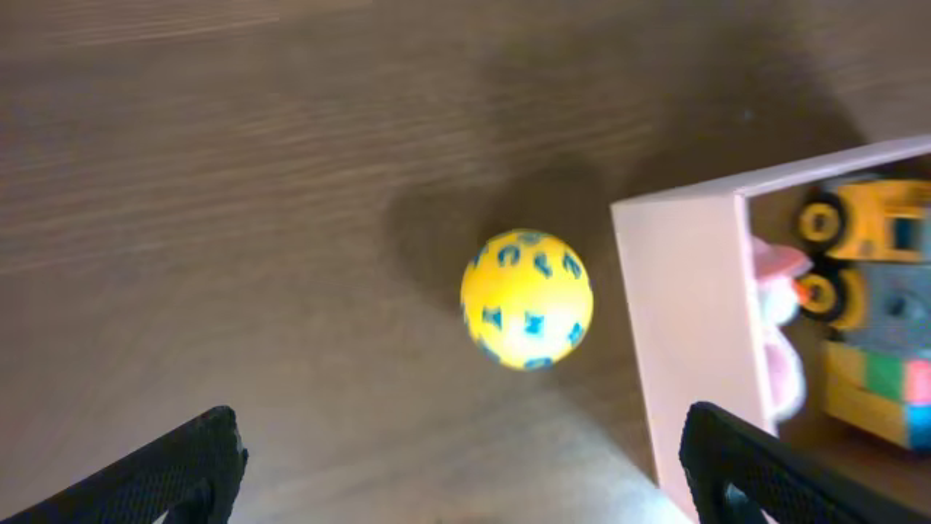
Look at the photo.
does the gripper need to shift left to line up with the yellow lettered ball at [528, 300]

No

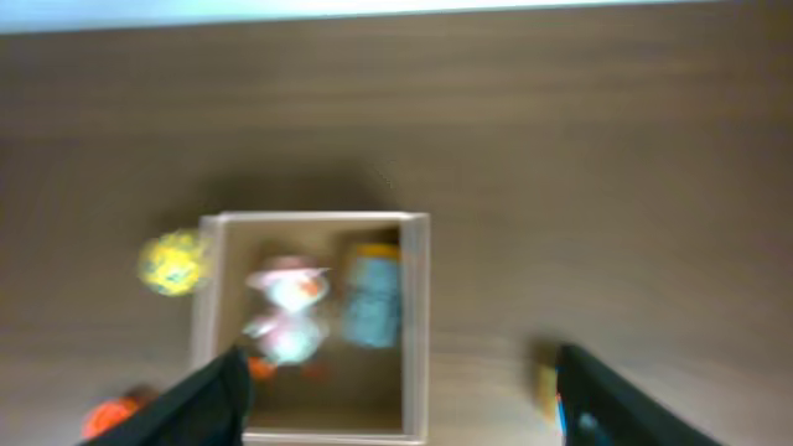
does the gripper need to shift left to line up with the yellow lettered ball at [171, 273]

Yes

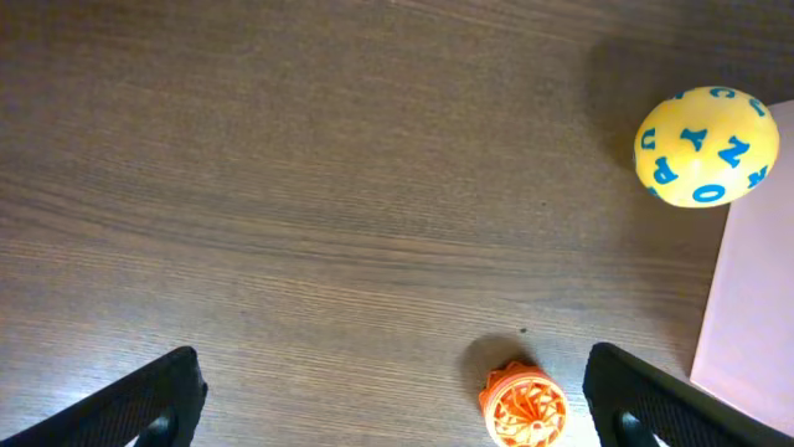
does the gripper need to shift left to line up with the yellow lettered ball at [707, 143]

No

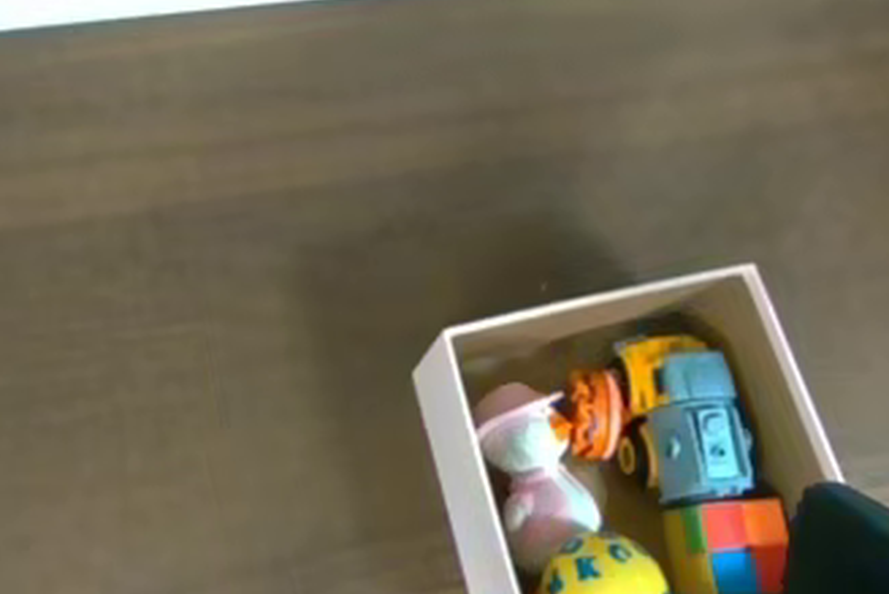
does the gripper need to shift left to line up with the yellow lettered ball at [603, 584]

No

